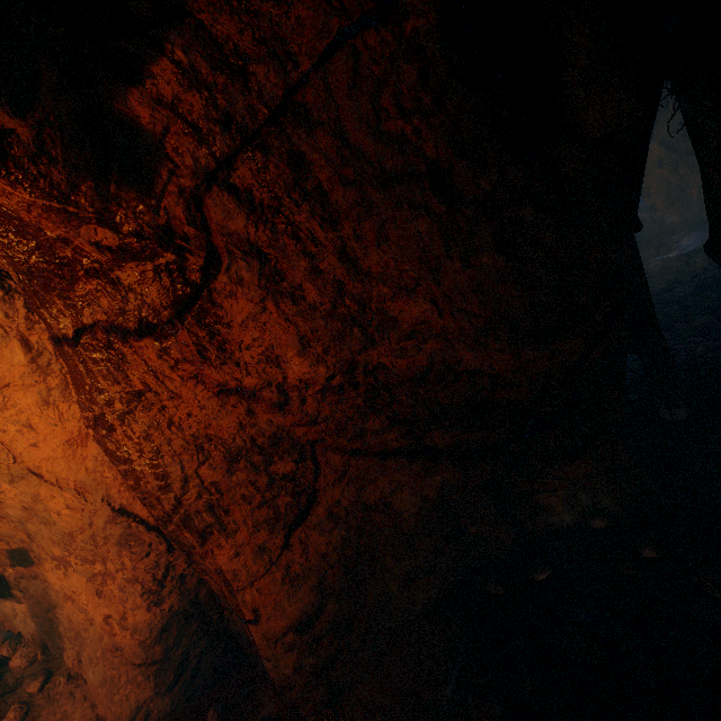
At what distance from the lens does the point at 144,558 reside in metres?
3.05

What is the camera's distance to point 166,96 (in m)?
1.92

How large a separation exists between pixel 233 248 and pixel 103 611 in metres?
3.44

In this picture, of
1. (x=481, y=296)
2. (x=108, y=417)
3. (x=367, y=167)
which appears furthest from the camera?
(x=108, y=417)

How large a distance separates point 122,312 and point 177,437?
3.20 feet

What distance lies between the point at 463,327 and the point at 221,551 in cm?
254

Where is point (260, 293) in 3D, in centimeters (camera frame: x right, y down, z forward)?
(-64, -43, 231)

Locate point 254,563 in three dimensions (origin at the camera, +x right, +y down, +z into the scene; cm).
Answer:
(-86, 163, 290)

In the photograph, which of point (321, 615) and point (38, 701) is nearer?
point (321, 615)

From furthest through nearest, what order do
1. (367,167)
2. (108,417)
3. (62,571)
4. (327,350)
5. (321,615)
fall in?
(62,571), (321,615), (108,417), (327,350), (367,167)

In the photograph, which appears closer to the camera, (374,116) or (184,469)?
(374,116)

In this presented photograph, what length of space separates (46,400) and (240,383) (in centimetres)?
153

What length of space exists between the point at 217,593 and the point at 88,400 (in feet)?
6.95

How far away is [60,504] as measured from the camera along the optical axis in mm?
3113

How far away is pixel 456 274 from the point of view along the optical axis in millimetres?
2195

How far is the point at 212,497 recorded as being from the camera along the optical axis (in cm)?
280

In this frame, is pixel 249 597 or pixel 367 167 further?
pixel 249 597

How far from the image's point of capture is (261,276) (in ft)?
7.47

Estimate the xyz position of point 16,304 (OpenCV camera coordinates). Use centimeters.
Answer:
(-240, -39, 251)

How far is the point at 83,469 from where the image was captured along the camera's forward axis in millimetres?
2922

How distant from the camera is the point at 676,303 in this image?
19.3ft

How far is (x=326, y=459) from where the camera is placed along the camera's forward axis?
2883mm

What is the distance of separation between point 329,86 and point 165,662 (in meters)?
4.53
